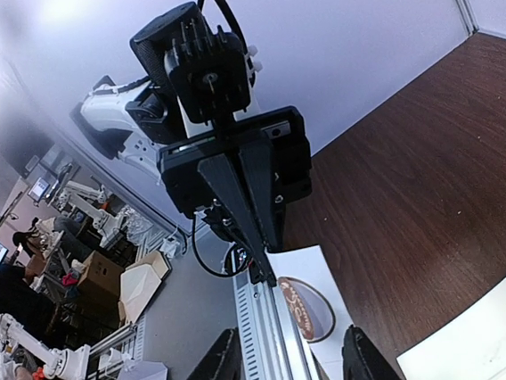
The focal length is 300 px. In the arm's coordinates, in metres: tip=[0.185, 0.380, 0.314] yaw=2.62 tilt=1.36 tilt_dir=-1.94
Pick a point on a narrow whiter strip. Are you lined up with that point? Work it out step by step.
Narrow whiter strip: pixel (493, 352)
Going straight down, the gripper lands at: (333, 362)
Offset right in the picture ~ 0.070 m
Offset up in the picture ~ 0.035 m
Picture right, in the arm's axes = (cos(yaw), sin(yaw)) = (cos(2.62), sin(2.62)) = (-0.867, 0.498)
Picture up, in the arm's axes = (-sin(yaw), cos(yaw)) = (-0.498, -0.867)
Move = offset right * picture right + offset up * picture up = 0.070 * (-0.867, 0.498) + 0.035 * (-0.498, -0.867) = (-0.078, 0.005) m
Target = tip + move = (0.185, 0.380) + (-0.078, 0.005) = (0.107, 0.385) m
Length of the move = sqrt((-0.078)**2 + 0.005**2) = 0.078 m
Lined up (within 0.02 m)? 0.078 >= 0.02, so no
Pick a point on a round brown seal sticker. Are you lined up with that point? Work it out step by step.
Round brown seal sticker: pixel (309, 306)
Going straight down, the gripper lands at: (333, 362)
Offset right in the picture ~ 0.002 m
Offset up in the picture ~ 0.019 m
Picture right, in the arm's axes = (cos(yaw), sin(yaw)) = (cos(2.62), sin(2.62)) = (-0.867, 0.498)
Picture up, in the arm's axes = (-sin(yaw), cos(yaw)) = (-0.498, -0.867)
Move = offset right * picture right + offset up * picture up = 0.002 * (-0.867, 0.498) + 0.019 * (-0.498, -0.867) = (-0.011, -0.015) m
Target = tip + move = (0.185, 0.380) + (-0.011, -0.015) = (0.174, 0.365) m
Length of the move = sqrt((-0.011)**2 + (-0.015)**2) = 0.019 m
Lined up (within 0.02 m)? 0.019 < 0.02, so yes
